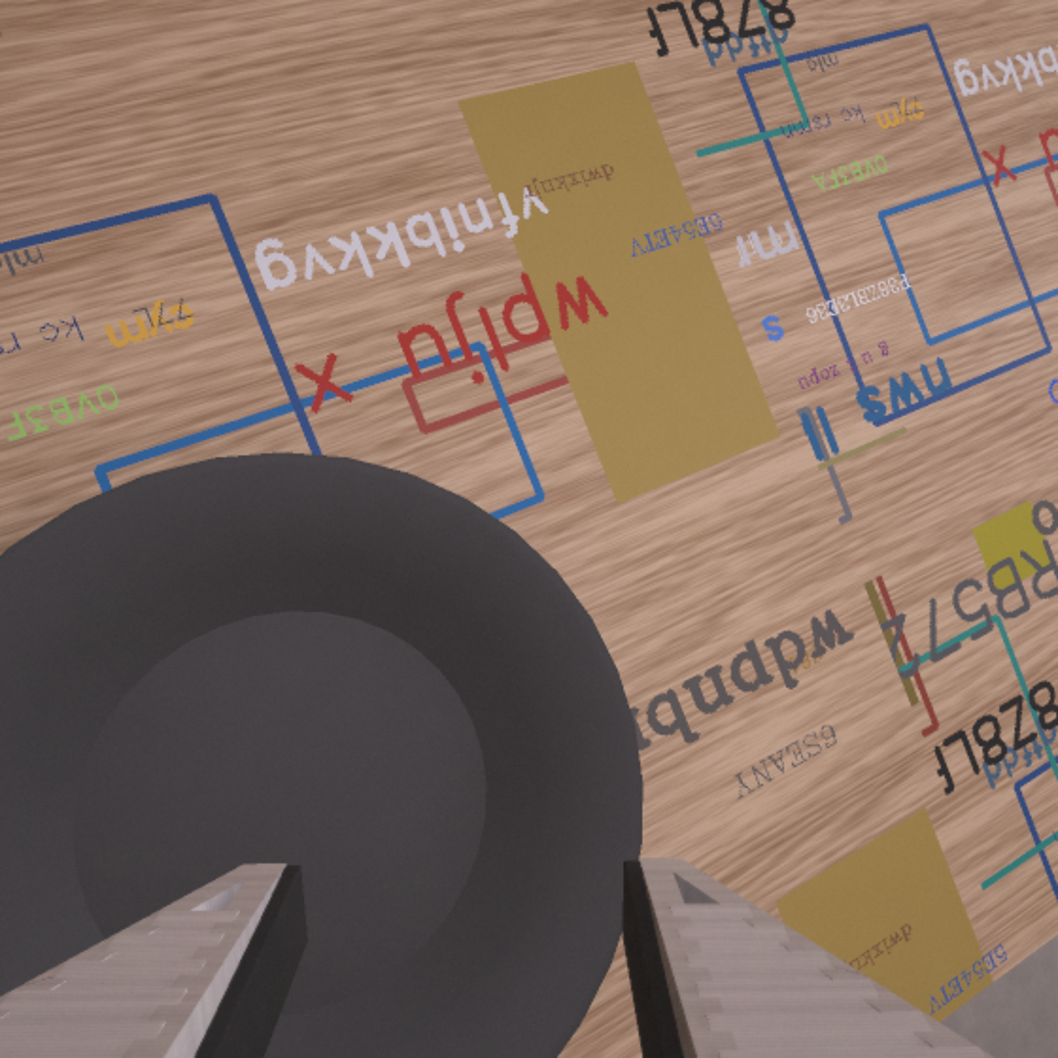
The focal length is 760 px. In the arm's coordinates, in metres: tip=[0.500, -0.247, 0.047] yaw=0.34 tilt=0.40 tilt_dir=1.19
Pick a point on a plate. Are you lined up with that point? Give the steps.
Plate: pixel (322, 745)
Going straight down, the gripper lands at: (387, 741)
Gap right in the picture ~ -0.016 m
Gap up in the picture ~ -0.001 m
Picture right, in the arm's axes = (cos(yaw), sin(yaw)) = (cos(0.34), sin(0.34)) = (0.943, 0.333)
Picture up, in the arm's axes = (-sin(yaw), cos(yaw)) = (-0.333, 0.943)
Move = gap right * picture right + gap up * picture up = -0.016 * (0.943, 0.333) + (-0.001) * (-0.333, 0.943) = (-0.015, -0.006) m
New position = tip + move = (0.500, -0.247) + (-0.015, -0.006) = (0.485, -0.253) m
Length of the move = sqrt((-0.015)**2 + (-0.006)**2) = 0.016 m
Lined up (within 0.02 m)? 0.016 < 0.02, so yes
